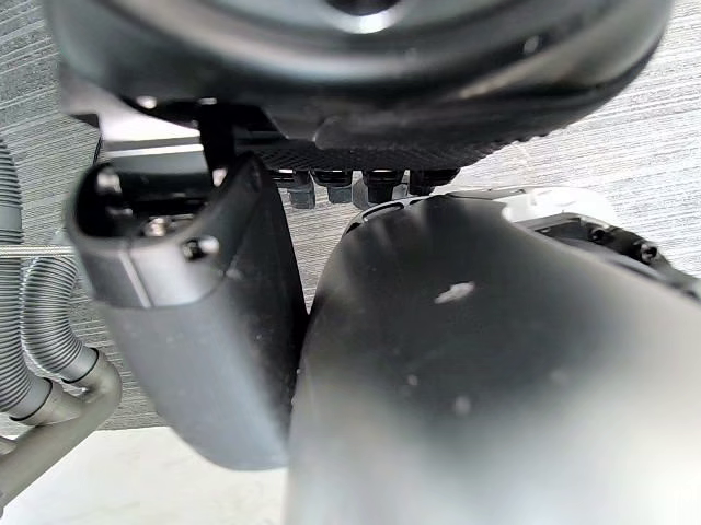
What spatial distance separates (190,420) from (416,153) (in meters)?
0.079

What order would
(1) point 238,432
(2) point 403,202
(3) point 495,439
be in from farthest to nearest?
1. (2) point 403,202
2. (1) point 238,432
3. (3) point 495,439

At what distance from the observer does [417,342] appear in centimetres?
6.5

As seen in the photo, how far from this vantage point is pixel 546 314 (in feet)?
0.199

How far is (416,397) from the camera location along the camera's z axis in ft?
0.181

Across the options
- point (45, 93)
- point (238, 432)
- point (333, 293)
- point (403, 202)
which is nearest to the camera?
point (238, 432)

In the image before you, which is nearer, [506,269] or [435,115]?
[435,115]

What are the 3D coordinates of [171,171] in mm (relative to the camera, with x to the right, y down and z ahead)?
(-31, -16, 56)

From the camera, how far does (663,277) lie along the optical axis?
0.126 metres

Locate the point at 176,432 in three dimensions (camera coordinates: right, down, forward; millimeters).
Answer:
(-38, 35, 70)

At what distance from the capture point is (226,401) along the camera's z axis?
6.6cm

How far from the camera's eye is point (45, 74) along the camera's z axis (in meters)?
0.680

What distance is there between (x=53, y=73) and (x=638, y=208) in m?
1.210

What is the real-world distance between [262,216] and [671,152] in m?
0.815

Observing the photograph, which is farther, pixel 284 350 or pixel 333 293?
pixel 333 293

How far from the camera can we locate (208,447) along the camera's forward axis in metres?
0.072

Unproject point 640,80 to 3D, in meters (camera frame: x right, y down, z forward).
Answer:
(0.494, -0.328, 0.567)

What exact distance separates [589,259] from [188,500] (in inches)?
30.43

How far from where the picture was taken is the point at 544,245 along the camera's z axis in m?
0.082

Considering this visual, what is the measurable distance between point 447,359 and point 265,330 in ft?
0.116

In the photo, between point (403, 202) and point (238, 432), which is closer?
point (238, 432)

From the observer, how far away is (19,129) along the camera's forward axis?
2.337ft

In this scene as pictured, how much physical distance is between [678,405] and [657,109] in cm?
78.1
